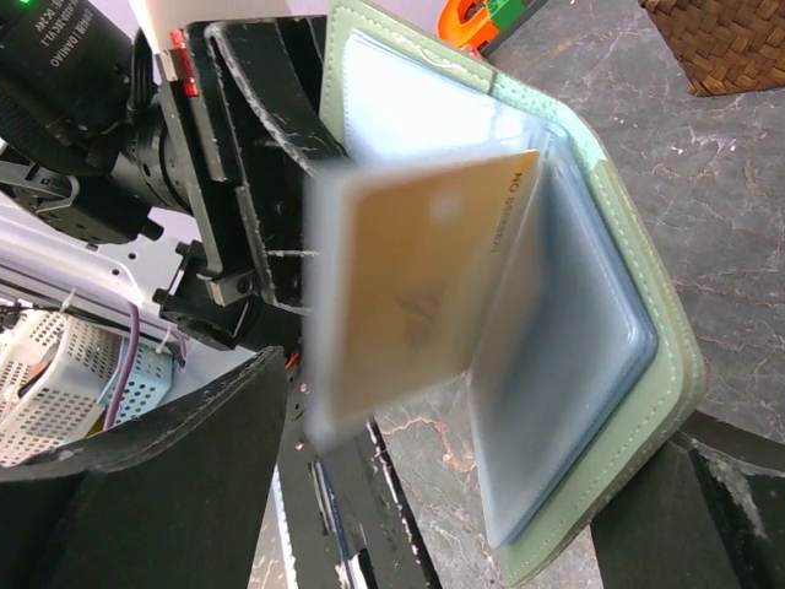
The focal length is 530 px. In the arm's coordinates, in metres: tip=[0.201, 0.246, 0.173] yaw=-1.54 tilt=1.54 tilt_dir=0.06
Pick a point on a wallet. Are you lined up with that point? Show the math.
Wallet: at (664, 395)
Where the gripper would land if lowered straight down: (668, 487)
Offset right in the image ≈ 0.065 m
Offset up in the image ≈ -0.039 m, ignoring height (the point only appears above the landing spot because of the viewpoint)
Image right, in the arm's axes = (cos(yaw), sin(yaw)) = (cos(-1.54), sin(-1.54)) = (0.031, -1.000)
Image up, in the arm's axes = (-sin(yaw), cos(yaw)) = (1.000, 0.031)
Move = offset right × image right + offset up × image up = 0.065 × (0.031, -1.000) + (-0.039) × (1.000, 0.031) = (-0.037, -0.066) m
New position = tip + move = (0.201, 0.246) + (-0.037, -0.066) = (0.164, 0.180) m
Distance to move = √((-0.037)² + (-0.066)²) = 0.076 m
Lined up (within 0.02 m)? 0.076 ≥ 0.02, so no
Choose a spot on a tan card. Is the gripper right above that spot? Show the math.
Tan card: at (437, 215)
Where the gripper would land if lowered straight down: (668, 487)
Offset right in the image ≈ 0.041 m, ignoring height (the point only appears left of the landing spot because of the viewpoint)
Offset up in the image ≈ -0.002 m
Image right, in the arm's axes = (cos(yaw), sin(yaw)) = (cos(-1.54), sin(-1.54)) = (0.031, -1.000)
Image up, in the arm's axes = (-sin(yaw), cos(yaw)) = (1.000, 0.031)
Move = offset right × image right + offset up × image up = 0.041 × (0.031, -1.000) + (-0.002) × (1.000, 0.031) = (-0.001, -0.041) m
New position = tip + move = (0.201, 0.246) + (-0.001, -0.041) = (0.200, 0.205) m
Distance to move = √((-0.001)² + (-0.041)²) = 0.041 m
Lined up (within 0.02 m)? 0.041 ≥ 0.02, so no
